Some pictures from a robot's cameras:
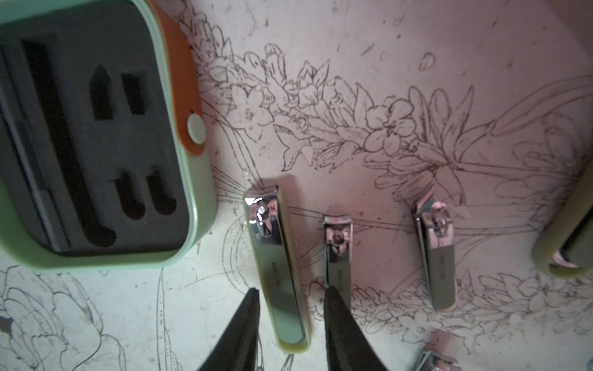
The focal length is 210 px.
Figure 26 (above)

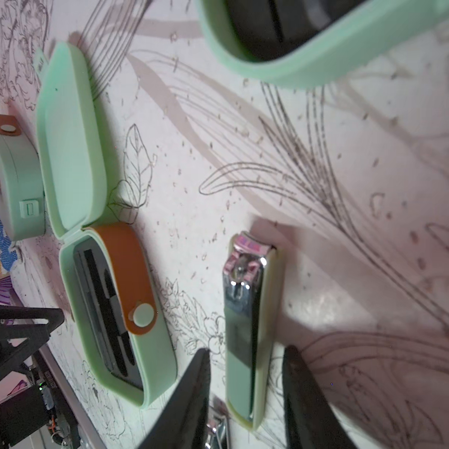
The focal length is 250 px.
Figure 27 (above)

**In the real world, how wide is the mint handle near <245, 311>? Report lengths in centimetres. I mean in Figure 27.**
Maybe 1.9 centimeters.

